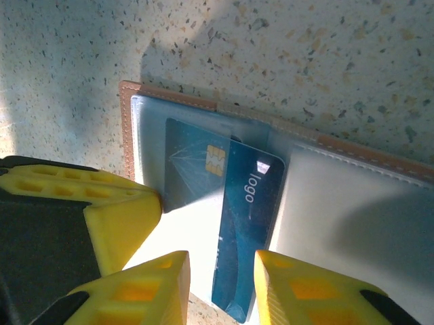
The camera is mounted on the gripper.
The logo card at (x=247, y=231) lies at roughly 4in from the camera.
